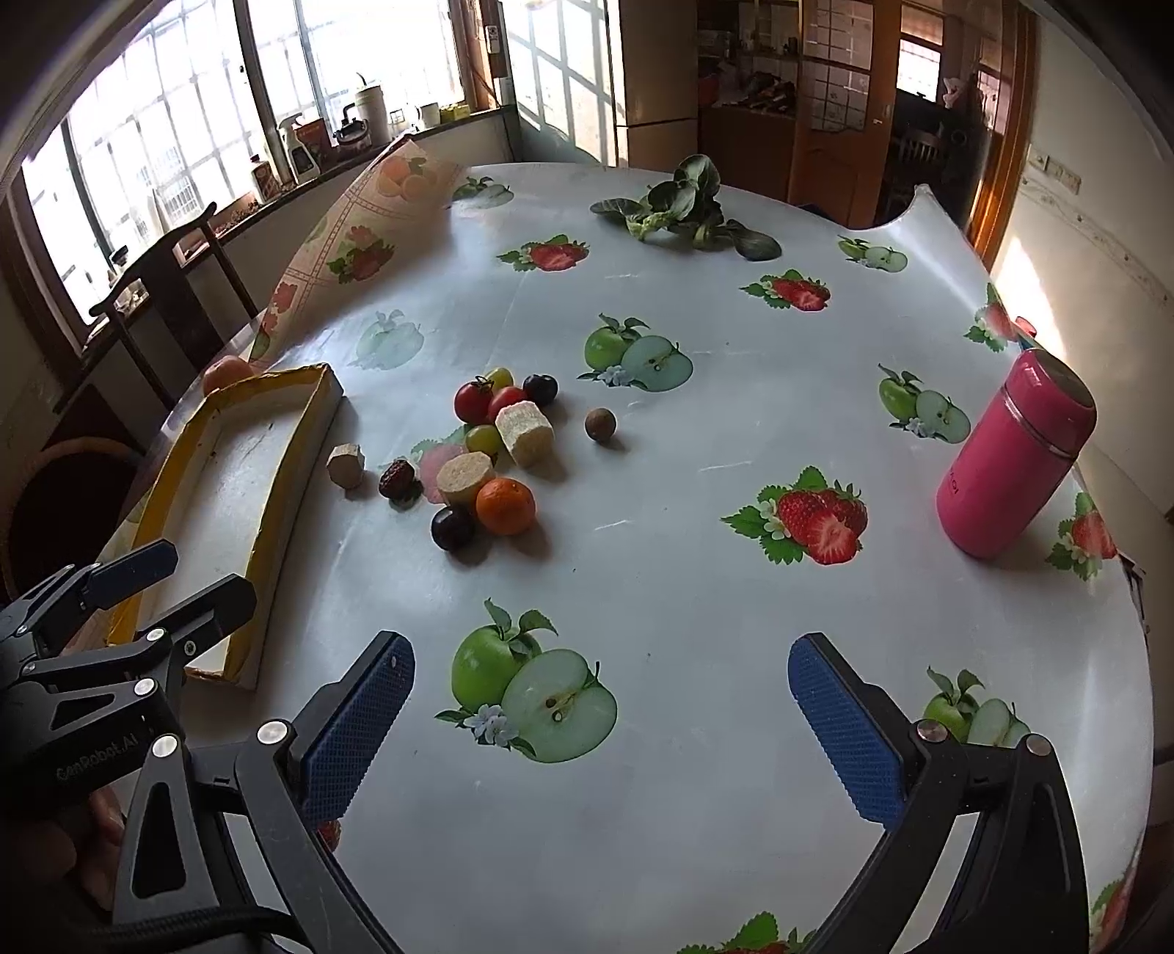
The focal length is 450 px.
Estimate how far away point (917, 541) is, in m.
0.240
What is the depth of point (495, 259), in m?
0.429
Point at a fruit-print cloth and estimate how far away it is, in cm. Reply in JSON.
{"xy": [397, 197], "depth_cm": 46.8}
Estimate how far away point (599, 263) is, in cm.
41.7
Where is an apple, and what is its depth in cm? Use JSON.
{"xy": [556, 704], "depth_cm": 21.2}
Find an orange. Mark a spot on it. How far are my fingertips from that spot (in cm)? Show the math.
Where the fingertips would meet: at (603, 629), depth ≈ 12.9 cm
Orange: at (507, 511), depth ≈ 25.9 cm
Ahead = object depth − fingertip depth = 25.9 − 12.9 = 13.0 cm
Right of the fingertips ≈ -5.5 cm
Down from the fingertips ≈ -3.3 cm
Total distance = √(ahead² + right² + down²) = √(13.0² + (-5.5)² + (-3.3)²) = 14.5 cm
